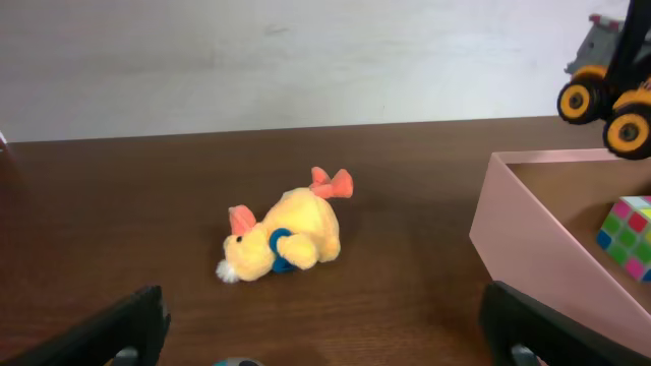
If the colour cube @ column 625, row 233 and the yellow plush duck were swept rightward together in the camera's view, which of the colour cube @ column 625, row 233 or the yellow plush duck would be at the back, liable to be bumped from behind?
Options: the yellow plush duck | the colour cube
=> the yellow plush duck
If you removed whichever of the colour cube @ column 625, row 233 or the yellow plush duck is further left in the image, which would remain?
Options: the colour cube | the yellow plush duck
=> the colour cube
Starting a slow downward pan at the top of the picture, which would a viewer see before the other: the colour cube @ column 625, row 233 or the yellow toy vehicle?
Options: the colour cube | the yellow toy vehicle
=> the yellow toy vehicle
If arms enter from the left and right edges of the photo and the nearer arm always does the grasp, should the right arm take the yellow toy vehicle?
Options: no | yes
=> yes
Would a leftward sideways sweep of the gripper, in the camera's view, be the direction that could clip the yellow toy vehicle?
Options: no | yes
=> no
